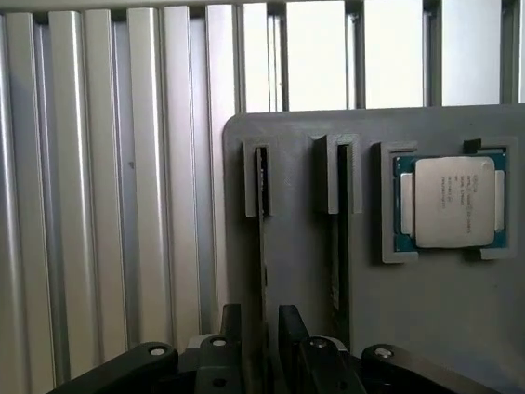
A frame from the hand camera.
**Find the true width of the processor chip.**
roughly 3.8 centimeters

